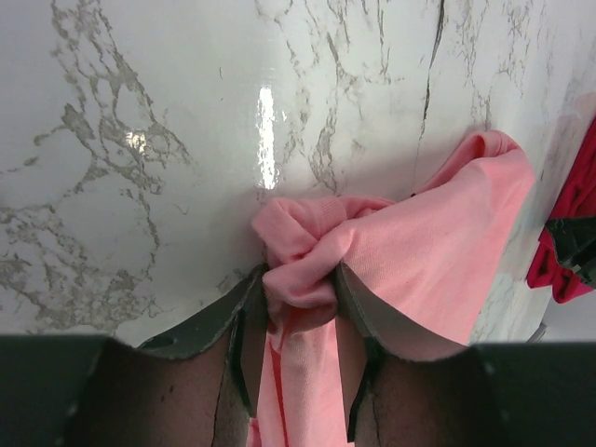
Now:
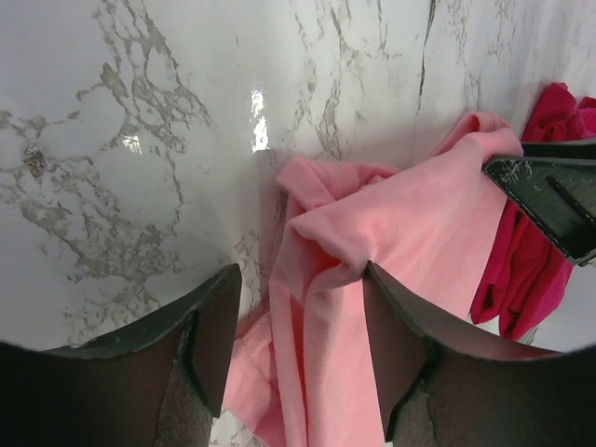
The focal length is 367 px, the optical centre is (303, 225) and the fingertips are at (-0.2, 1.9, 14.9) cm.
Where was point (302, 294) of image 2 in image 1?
[280, 341]
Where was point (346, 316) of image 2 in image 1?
[329, 359]
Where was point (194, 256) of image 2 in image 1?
[171, 299]
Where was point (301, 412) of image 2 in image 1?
out of view
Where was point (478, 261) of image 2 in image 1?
[481, 287]
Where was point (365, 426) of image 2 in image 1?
out of view
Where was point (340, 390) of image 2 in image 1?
[323, 433]
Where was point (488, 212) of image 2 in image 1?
[494, 239]
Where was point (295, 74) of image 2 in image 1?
[286, 104]
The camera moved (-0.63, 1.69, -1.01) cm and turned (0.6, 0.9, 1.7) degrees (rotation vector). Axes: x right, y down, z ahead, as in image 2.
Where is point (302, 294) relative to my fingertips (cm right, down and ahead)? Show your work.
In image 1: (280, 341)
Lens distortion: small
Corrected for the turn = (280, 341) rotated by (-0.6, -0.9, -1.7) degrees = (278, 346)
Parallax in y = 346 - 294 = 52 px
Pixels from centre = 346 - 225 = 121 px
Depth = (focal length * move down - pixels from centre * move ahead) / parallax = (367 * 1.69 - 121 * (-1.01)) / 52 = (620.23 - (-122.21)) / 52 = 742.44 / 52 = 14.3 cm
Right of the camera = (x - centre x) * depth / focal length = (302 - 303) * 14.3 / 367 = 0.0 cm
Down from the camera = (y - centre y) * depth / focal length = (294 - 225) * 14.3 / 367 = 2.7 cm
Offset = (right, down, depth) - fingertips = (0.0, 2.7, 14.3) - (-0.2, 1.9, 14.9) = (0.2, 0.8, -0.6) cm
Would closing now pinch that exact spot? yes
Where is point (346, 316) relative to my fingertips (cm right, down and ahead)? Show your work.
In image 1: (329, 359)
Lens distortion: small
Corrected for the turn = (329, 359) rotated by (-0.6, -0.9, -1.7) degrees = (327, 362)
Parallax in y = 362 - 316 = 46 px
Pixels from centre = 362 - 225 = 137 px
Depth = (focal length * move down - pixels from centre * move ahead) / parallax = (367 * 1.69 - 137 * (-1.01)) / 46 = (620.23 - (-138.37)) / 46 = 758.6 / 46 = 16.5 cm
Right of the camera = (x - centre x) * depth / focal length = (346 - 303) * 16.5 / 367 = 1.9 cm
Down from the camera = (y - centre y) * depth / focal length = (316 - 225) * 16.5 / 367 = 4.1 cm
Offset = (right, down, depth) - fingertips = (1.9, 4.1, 16.5) - (-0.2, 1.9, 14.9) = (2.1, 2.2, 1.6) cm
Would closing now pinch that exact spot? no
